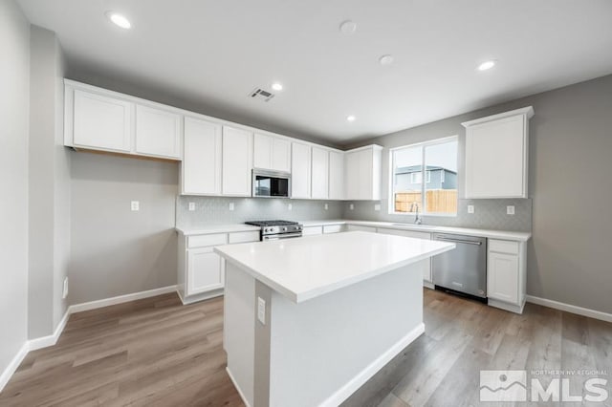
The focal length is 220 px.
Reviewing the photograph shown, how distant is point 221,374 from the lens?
5.46ft

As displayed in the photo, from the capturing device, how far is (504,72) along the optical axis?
2455 mm

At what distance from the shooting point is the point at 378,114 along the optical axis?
3.67 meters

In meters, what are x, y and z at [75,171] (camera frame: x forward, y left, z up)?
(2.57, 2.64, 0.37)

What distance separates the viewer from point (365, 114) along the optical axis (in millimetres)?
3684

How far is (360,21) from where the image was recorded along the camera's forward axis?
1798mm

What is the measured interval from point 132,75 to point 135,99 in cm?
29

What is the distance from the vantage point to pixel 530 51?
2.12 meters

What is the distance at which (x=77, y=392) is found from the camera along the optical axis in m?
1.50

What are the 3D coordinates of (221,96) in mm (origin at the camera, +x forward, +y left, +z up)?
(3105, 1172, 1489)

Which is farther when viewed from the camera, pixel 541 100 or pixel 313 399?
pixel 541 100

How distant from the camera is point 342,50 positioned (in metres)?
2.15

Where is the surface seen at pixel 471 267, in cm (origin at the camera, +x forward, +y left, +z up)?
(297, -220, -84)

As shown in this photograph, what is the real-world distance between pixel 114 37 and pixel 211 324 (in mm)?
2879

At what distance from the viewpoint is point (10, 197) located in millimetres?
1611

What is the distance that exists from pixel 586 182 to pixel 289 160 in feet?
12.9

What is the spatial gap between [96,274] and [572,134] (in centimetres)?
596

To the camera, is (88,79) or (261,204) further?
(261,204)

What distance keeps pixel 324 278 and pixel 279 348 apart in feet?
1.50

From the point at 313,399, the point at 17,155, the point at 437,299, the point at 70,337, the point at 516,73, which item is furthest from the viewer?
the point at 437,299

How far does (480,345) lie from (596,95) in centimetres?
312

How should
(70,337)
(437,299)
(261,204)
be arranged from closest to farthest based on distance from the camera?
(70,337) → (437,299) → (261,204)

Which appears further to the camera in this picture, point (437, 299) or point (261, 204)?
point (261, 204)
